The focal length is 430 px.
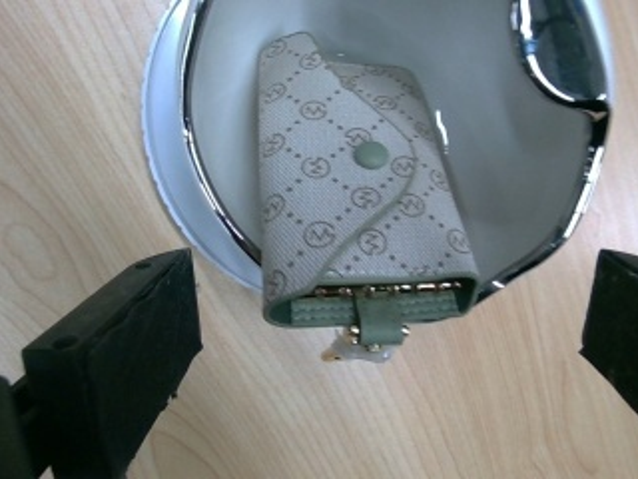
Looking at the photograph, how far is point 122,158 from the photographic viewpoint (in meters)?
0.186

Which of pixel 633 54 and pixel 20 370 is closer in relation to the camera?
pixel 20 370

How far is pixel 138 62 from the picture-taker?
18.4 cm

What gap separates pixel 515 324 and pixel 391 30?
7.32 inches

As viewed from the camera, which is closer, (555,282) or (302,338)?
(302,338)

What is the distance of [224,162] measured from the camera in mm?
139

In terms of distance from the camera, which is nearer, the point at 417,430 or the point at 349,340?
the point at 349,340

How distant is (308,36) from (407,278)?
9.9 centimetres

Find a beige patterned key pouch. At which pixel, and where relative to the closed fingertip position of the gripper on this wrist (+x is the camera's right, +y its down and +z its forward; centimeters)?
(361, 200), offset (-0.6, -1.7, 1.2)

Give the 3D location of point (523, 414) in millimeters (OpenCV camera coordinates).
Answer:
(131, 112, 267)

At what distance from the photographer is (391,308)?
12.6cm

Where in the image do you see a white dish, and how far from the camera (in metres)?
[529,130], 0.142 metres

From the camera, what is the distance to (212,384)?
20.7cm

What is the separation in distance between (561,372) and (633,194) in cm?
13.0

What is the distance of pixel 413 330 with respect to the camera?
0.774 ft

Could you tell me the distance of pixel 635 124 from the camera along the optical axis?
0.269 m

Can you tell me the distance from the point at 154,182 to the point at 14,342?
83 mm

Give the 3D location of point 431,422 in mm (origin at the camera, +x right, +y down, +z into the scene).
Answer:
(66, 106, 246)

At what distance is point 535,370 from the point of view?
0.266 m
